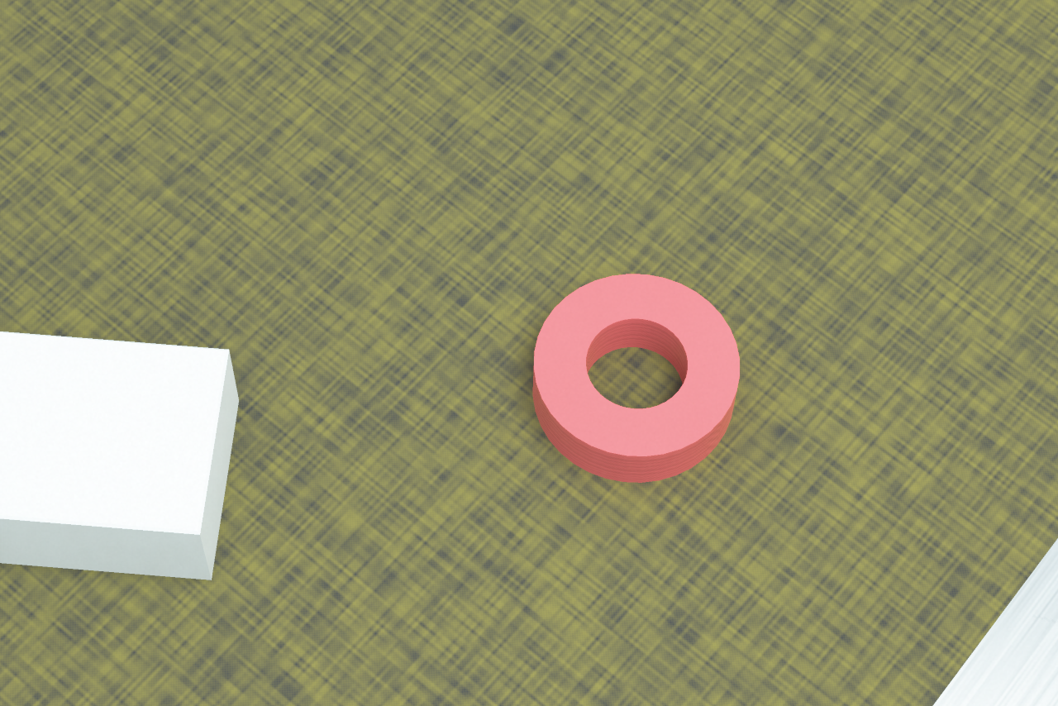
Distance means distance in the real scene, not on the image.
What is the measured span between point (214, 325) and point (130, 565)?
0.295ft

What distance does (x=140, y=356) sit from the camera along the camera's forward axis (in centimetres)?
73.9

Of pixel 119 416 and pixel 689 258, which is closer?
pixel 119 416

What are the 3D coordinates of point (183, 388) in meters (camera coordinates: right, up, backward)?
(-0.105, -0.011, -0.734)

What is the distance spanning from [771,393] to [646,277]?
0.180ft

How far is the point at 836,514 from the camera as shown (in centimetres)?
75.7

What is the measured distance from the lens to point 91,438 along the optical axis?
72.6 cm

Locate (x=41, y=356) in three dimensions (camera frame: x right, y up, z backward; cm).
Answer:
(-14.8, -0.1, -73.8)

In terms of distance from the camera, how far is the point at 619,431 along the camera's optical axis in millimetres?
749

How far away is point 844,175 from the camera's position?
0.817 m

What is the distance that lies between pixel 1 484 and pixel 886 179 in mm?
309

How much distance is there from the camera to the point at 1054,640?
73.9 centimetres

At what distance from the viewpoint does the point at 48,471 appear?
720 millimetres

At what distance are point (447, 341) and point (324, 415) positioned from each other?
0.047 m

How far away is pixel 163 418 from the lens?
72.9cm

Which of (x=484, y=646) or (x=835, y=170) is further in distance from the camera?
(x=835, y=170)

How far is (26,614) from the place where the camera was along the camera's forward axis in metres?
0.737

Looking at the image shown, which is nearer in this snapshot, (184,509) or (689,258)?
(184,509)

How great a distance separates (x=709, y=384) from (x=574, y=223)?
83 millimetres

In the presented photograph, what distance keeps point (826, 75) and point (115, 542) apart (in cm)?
29.5

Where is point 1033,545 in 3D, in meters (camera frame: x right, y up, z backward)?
(0.157, -0.060, -0.754)
